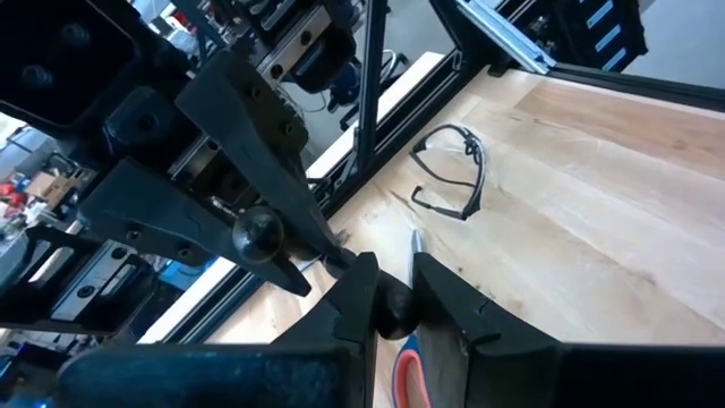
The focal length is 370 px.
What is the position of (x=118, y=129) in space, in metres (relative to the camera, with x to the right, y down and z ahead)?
(-0.086, -0.027, 0.127)

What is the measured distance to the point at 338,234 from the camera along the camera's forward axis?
514mm

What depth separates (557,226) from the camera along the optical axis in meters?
0.309

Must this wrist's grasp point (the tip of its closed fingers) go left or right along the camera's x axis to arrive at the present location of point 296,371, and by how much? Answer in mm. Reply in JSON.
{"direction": "left", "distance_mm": 17}

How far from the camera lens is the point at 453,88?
1.709ft

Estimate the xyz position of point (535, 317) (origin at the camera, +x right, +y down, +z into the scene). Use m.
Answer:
(0.130, 0.084, 0.277)

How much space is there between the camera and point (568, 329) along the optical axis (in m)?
0.258

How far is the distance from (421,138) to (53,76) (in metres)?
0.439

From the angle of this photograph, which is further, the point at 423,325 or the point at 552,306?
the point at 552,306

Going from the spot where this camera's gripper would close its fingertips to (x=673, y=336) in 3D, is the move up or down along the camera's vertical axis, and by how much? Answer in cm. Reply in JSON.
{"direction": "down", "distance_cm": 5.9}

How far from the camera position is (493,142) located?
421 millimetres

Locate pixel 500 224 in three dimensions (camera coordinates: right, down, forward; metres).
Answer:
(0.129, 0.017, 0.349)

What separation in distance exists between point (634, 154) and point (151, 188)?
1.145ft

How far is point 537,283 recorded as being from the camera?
29.2 centimetres

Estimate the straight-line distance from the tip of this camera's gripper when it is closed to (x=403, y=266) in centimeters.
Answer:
29.3

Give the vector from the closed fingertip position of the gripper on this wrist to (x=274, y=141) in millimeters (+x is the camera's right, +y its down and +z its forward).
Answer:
(-42, -42, 19)

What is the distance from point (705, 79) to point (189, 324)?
712 mm

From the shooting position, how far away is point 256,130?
0.122m

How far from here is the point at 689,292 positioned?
0.226 metres

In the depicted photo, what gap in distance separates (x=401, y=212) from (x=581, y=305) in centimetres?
23.0

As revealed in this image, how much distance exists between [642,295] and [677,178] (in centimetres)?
9.7

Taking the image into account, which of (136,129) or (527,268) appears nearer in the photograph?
(136,129)

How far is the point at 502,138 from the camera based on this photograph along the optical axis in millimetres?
414

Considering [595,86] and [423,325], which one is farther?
[595,86]

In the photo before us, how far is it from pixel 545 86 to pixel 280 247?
398 millimetres

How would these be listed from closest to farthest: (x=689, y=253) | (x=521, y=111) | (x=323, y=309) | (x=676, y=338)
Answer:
(x=323, y=309), (x=676, y=338), (x=689, y=253), (x=521, y=111)

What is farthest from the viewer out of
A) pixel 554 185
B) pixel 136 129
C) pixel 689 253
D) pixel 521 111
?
pixel 521 111
